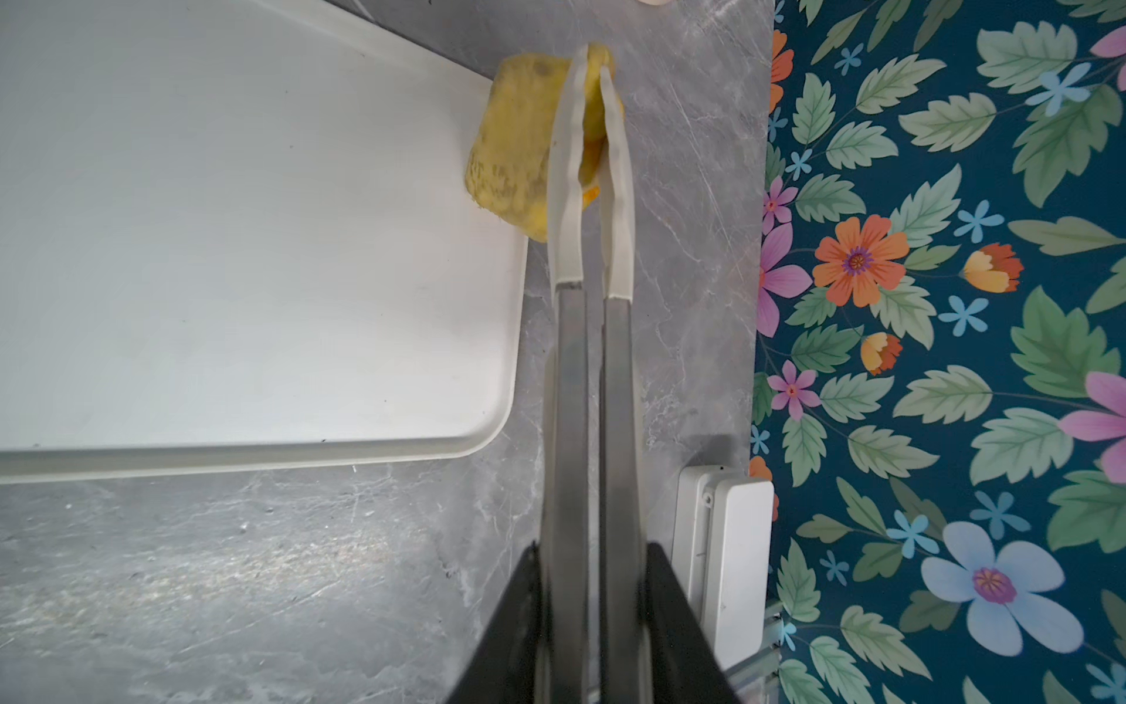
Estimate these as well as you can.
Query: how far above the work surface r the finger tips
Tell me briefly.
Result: I'd estimate 181mm.
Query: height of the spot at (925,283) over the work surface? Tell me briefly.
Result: Its height is 121mm.
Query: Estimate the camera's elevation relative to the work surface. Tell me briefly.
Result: It's 260mm up.
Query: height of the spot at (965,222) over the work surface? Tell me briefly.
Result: Its height is 146mm.
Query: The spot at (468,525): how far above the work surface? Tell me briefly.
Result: Its height is 0mm.
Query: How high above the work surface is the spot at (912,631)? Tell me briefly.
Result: Its height is 122mm.
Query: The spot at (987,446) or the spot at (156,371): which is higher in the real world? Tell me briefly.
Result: The spot at (987,446) is higher.
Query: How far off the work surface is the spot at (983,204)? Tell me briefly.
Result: Its height is 157mm.
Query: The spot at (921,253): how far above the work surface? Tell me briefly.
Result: Its height is 116mm.
